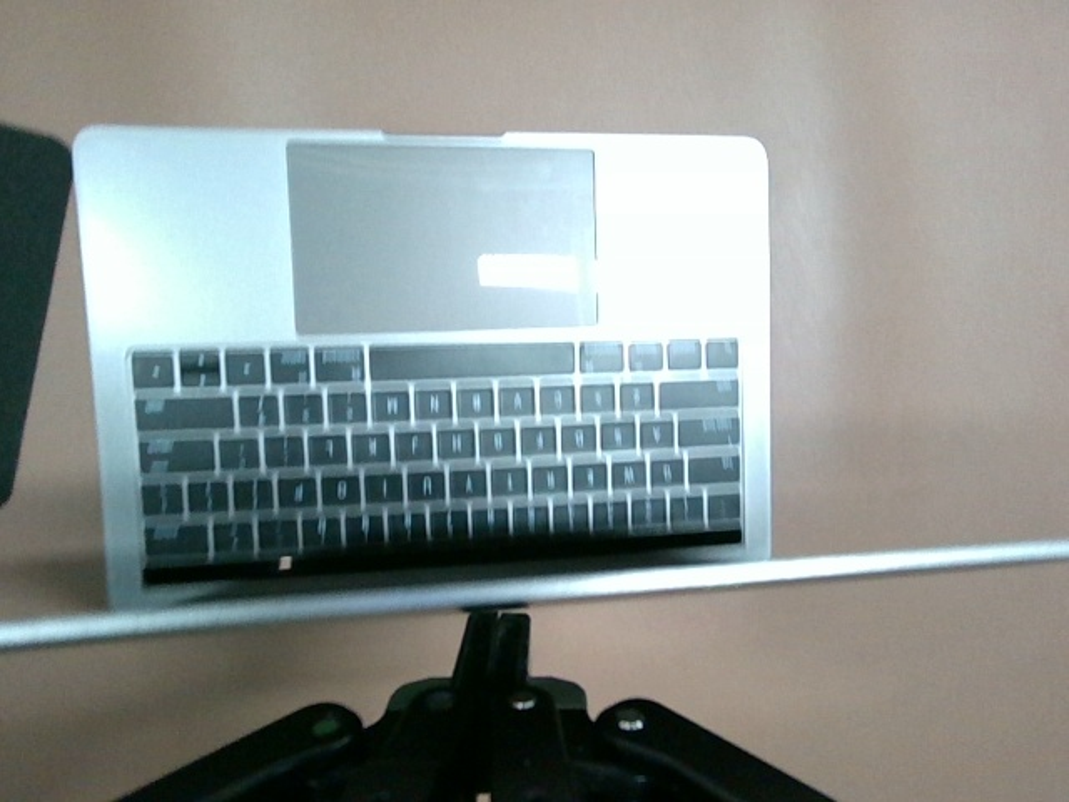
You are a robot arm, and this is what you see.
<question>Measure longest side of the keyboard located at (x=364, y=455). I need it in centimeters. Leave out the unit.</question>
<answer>27.0</answer>
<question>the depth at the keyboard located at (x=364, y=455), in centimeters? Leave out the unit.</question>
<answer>28.8</answer>
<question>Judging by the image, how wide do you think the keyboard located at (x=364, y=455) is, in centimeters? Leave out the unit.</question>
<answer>9.8</answer>
